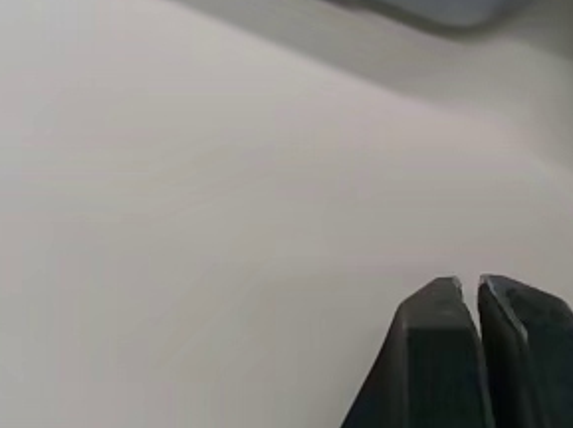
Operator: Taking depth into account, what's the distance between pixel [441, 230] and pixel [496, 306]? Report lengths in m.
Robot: around 0.03 m
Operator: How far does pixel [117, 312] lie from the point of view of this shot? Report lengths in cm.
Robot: around 12 cm
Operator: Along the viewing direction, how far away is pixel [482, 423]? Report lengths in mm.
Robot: around 65 mm
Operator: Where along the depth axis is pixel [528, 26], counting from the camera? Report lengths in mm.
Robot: around 129 mm
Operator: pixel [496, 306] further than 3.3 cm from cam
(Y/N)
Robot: Y
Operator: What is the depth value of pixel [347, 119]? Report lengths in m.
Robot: around 0.13 m
